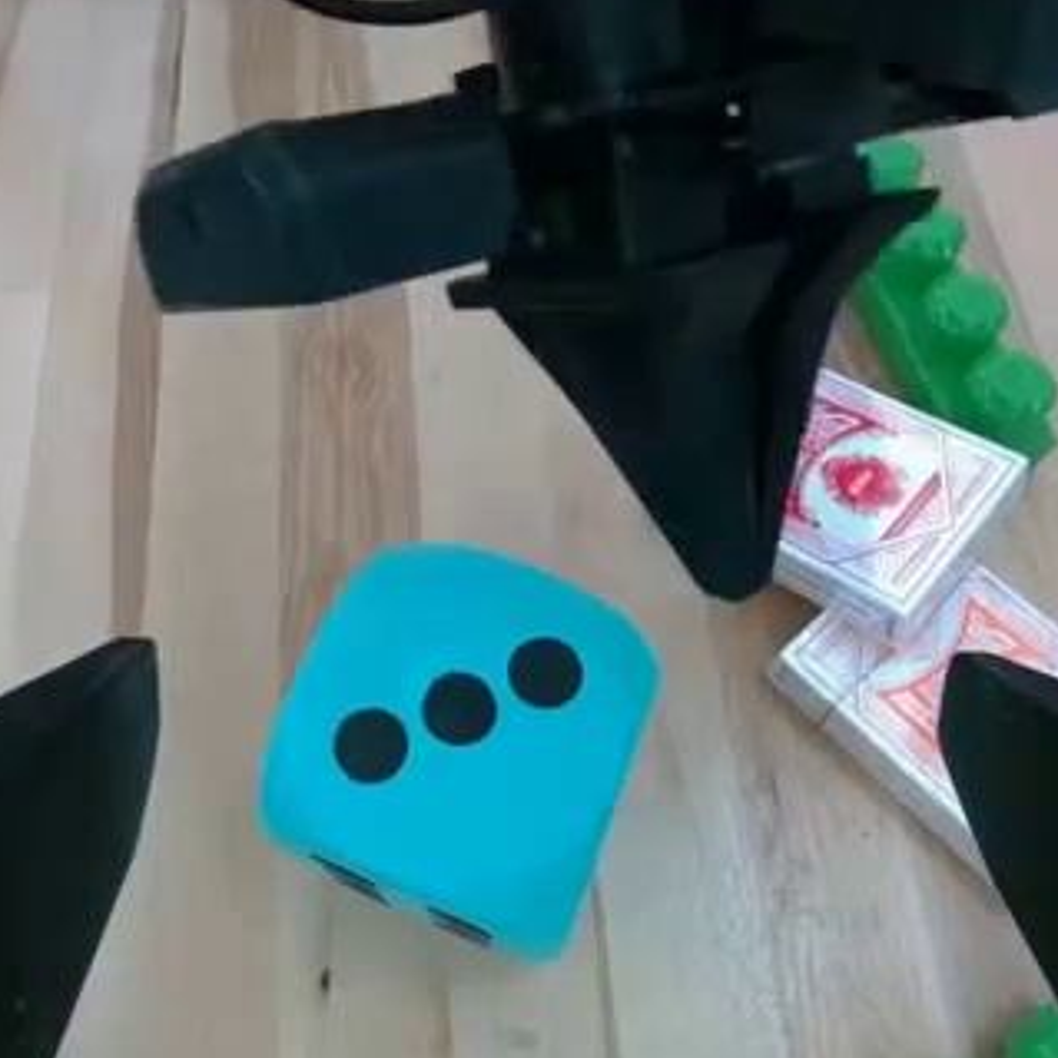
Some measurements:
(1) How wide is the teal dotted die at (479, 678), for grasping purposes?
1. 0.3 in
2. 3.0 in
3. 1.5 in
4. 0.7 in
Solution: 2. 3.0 in
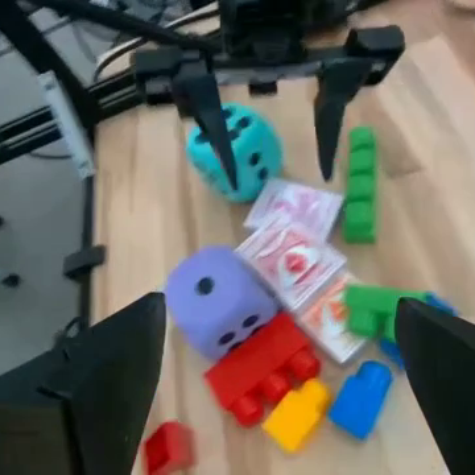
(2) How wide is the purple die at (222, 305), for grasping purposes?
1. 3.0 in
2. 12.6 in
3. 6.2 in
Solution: 1. 3.0 in
